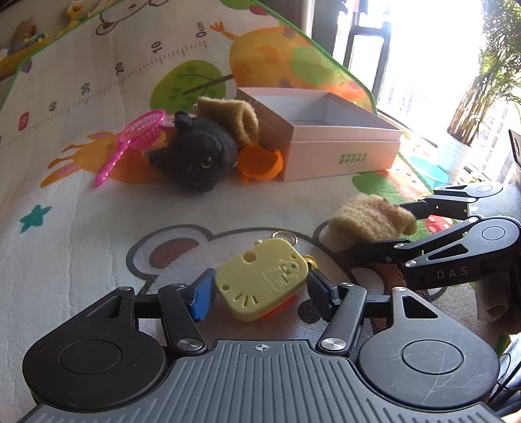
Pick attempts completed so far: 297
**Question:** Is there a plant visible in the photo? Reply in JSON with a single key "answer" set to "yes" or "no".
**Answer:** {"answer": "yes"}

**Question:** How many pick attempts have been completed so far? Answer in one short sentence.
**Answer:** So far, 297 pick attempts have been completed.

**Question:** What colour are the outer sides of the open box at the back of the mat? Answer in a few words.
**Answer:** Pale pink

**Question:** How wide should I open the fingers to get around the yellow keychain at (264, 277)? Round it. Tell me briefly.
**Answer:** Around 5 cm across.

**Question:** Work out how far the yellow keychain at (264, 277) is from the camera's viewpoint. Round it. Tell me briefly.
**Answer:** Looks like 13 cm.

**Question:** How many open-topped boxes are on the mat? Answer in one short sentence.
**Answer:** There is one open-topped box on the mat.

